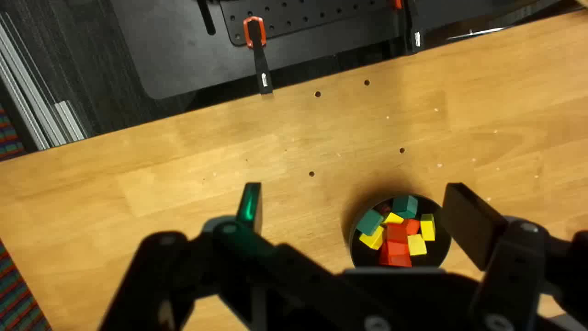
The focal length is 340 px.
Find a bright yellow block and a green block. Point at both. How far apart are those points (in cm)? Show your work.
Bright yellow block: pixel (372, 240), depth ~ 59.5 cm
Green block: pixel (372, 219), depth ~ 57.0 cm
Gap across the image ~ 4.2 cm
Depth gap = 59.5 - 57.0 = 2.5 cm
Distance = sqrt(gap across the image**2 + depth gap**2) = sqrt(4.2**2 + 2.5**2) = 4.9 cm
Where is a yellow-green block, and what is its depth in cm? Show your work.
Location: (427, 221)
Edge pixels: (427, 214), (427, 240)
Size in the image = 240 - 214 = 26 px
True size ~ 4.5 cm
Distance from the camera = focal length * true size / size in the image = 340 * 4.5 / 26 = 58.8 cm
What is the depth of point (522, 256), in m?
0.09
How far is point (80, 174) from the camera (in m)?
0.54
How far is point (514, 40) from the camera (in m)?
0.54
